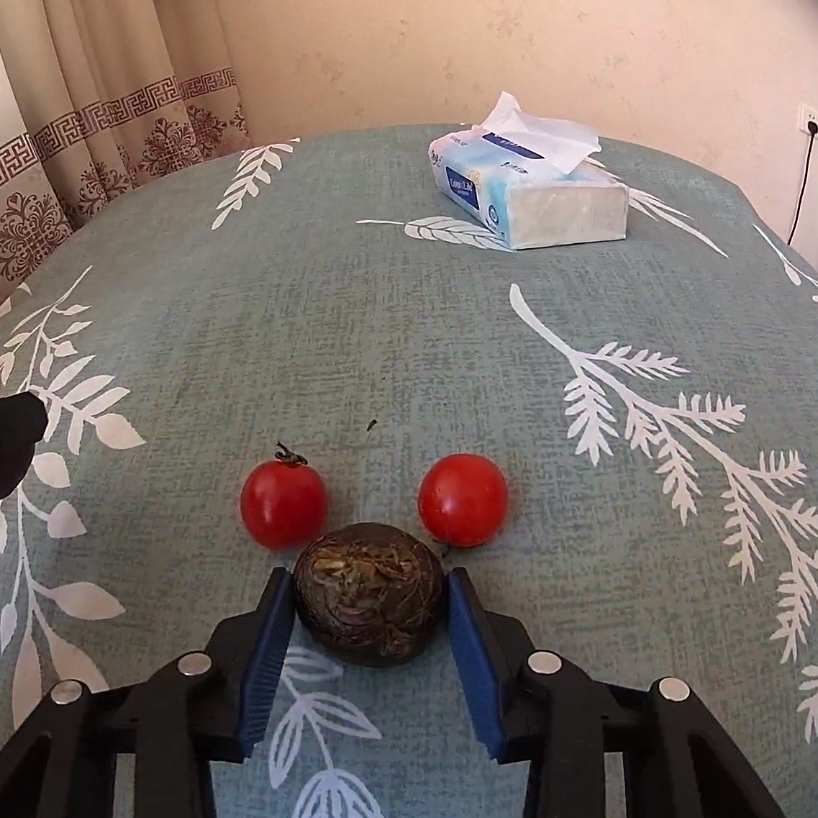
1. How wide should I open the fingers to get around the dark brown fruit at 368,584? (in meters)
0.038
2. Seen from the camera, which is farther off, the dark brown fruit at 368,584 or the tissue pack?
tissue pack
